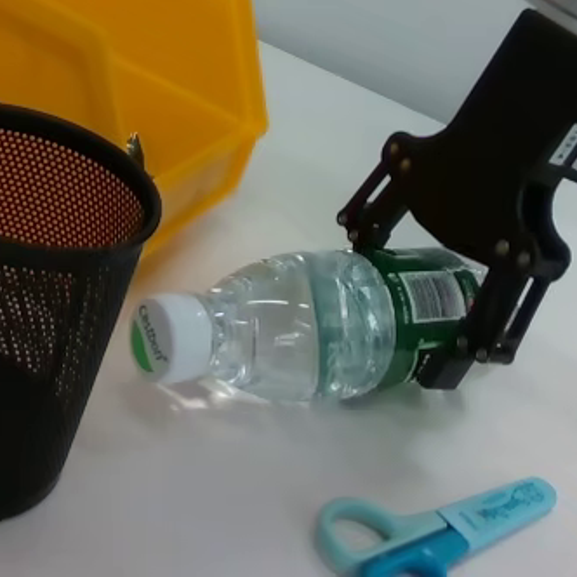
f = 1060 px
If the image were mirrored left to right before planning, on which side, left or right, would the pen holder at pixel (13, 221) appear? right
Was the camera aimed too far right to have the pen holder at pixel (13, 221) centred? yes
